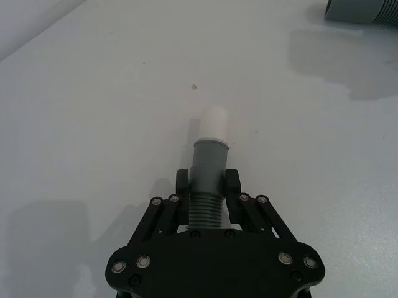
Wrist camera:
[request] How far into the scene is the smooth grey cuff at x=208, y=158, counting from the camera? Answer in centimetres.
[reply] 16.6 cm.
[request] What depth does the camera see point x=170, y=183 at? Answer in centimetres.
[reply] 18.5 cm.
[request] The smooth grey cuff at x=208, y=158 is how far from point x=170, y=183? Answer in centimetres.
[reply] 3.9 cm.
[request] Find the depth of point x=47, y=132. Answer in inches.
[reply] 8.2 in.
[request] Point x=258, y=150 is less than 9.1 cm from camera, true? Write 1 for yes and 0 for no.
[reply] 0
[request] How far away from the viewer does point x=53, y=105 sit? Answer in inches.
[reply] 8.7 in.
